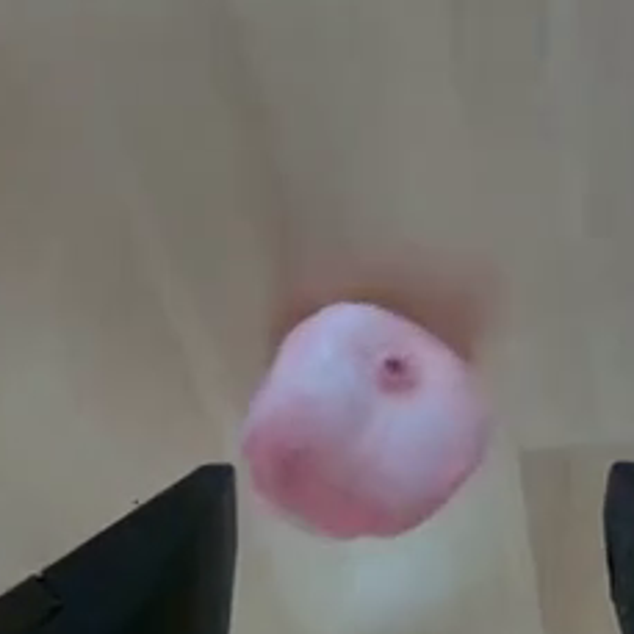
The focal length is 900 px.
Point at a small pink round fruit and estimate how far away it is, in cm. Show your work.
Pixel: (369, 419)
Endpoints: (313, 533), (420, 327)
Span in the image = sqrt((420 - 313)**2 + (533 - 327)**2) = 232 px
Physical span ~ 3.7 cm
Depth = focal length * physical span / span in the image = 900 * 3.7 / 232 = 14.4 cm
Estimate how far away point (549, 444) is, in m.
0.15
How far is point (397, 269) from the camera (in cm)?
13.3
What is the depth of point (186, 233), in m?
0.13
